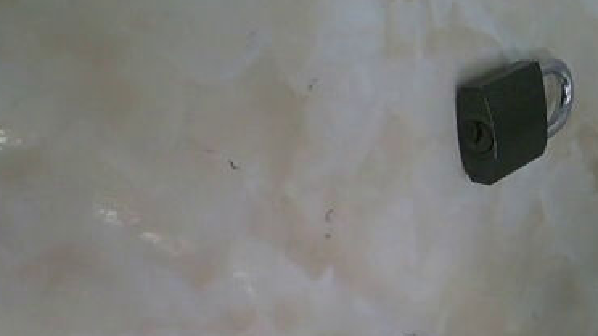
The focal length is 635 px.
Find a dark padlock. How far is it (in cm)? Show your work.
Location: (508, 121)
Edges: (500, 65), (529, 161)
Span in pixels = √((529 − 500)² + (161 − 65)²) = 100 px
True span ≈ 3.2 cm
Distance from the camera = focal length × true span ÷ span in pixels = 635 × 3.2 ÷ 100 = 20.3 cm
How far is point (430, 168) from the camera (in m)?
0.195
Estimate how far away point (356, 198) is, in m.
0.181
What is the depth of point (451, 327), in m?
0.215
